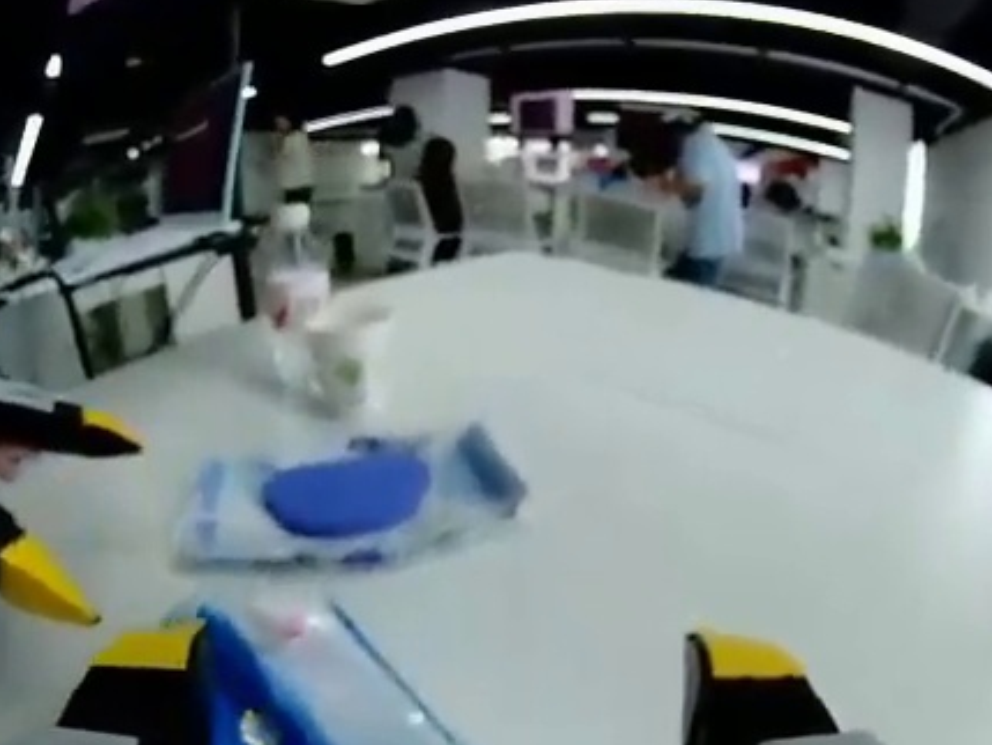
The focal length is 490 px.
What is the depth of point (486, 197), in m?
2.559
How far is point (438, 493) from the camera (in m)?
0.306
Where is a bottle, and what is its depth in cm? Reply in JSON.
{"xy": [297, 278], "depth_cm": 41.8}
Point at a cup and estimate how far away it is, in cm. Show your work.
Location: (350, 336)
Edge pixels: (311, 355), (385, 360)
Size in pixels = sqrt((385 - 311)^2 + (360 - 355)^2) = 74 px
Actual size: about 6.1 cm
Depth = focal length * actual size / size in pixels = 490 * 6.1 / 74 = 40.4 cm
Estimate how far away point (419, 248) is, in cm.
291.7
